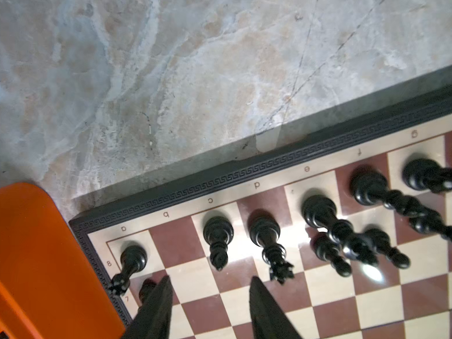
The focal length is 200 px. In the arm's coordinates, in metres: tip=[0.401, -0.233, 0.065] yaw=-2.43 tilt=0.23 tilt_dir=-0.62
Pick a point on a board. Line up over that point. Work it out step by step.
Board: at (428, 301)
Where the gripper would land: (211, 246)
Offset right in the image ≈ 0.157 m
Offset up in the image ≈ -0.047 m
Image right, in the arm's axes = (cos(yaw), sin(yaw)) = (cos(-2.43), sin(-2.43)) = (-0.757, -0.653)
Image up, in the arm's axes = (-sin(yaw), cos(yaw)) = (0.653, -0.757)
Move = offset right × image right + offset up × image up = 0.157 × (-0.757, -0.653) + (-0.047) × (0.653, -0.757) = (-0.150, -0.067) m
Target = tip + move = (0.401, -0.233) + (-0.150, -0.067) = (0.251, -0.300) m
Distance to move = √((-0.150)² + (-0.067)²) = 0.164 m
Lined up before the move (within 0.02 m)? 0.164 ≥ 0.02, so no
